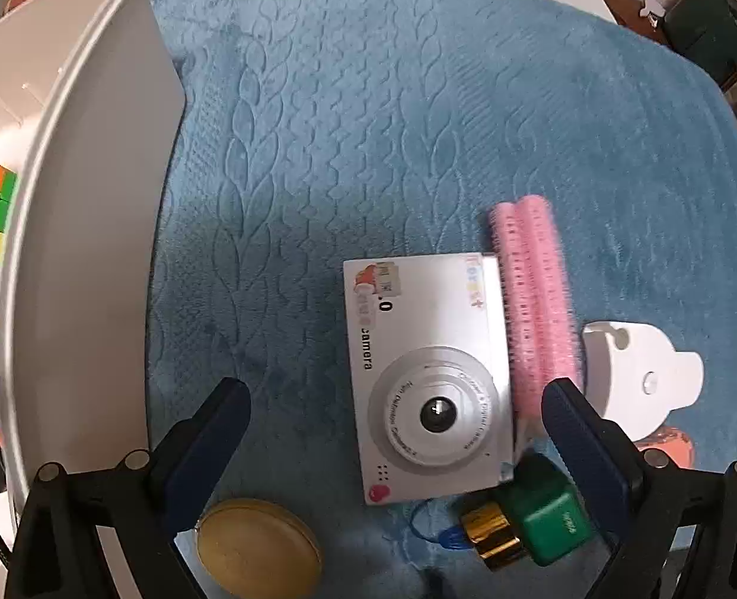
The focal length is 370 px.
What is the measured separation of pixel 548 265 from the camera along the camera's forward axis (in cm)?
12.8

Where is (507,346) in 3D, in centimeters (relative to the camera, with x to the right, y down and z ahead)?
(5.2, 1.8, 13.0)

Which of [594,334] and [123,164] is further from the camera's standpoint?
[594,334]

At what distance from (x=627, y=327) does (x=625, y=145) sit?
111 millimetres

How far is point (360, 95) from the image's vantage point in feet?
0.502

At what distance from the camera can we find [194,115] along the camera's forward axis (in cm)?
14.9

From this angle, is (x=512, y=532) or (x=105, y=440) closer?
(x=105, y=440)

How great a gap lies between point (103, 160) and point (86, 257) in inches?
1.15

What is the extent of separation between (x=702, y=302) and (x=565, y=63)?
169 millimetres

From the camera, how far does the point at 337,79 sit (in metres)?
0.153

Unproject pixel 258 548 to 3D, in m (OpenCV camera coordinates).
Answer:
(-0.045, 0.100, 0.116)

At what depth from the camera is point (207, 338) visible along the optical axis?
140 millimetres

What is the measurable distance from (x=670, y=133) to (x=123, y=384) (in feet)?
1.063

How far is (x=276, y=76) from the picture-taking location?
153 mm

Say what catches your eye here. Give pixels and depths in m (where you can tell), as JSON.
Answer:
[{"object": "plush blue cable-patterned cloth", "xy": [391, 120]}, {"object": "white plastic bin", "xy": [89, 178], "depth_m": 0.077}]

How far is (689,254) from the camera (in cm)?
15.3

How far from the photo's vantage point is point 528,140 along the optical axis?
0.505 feet
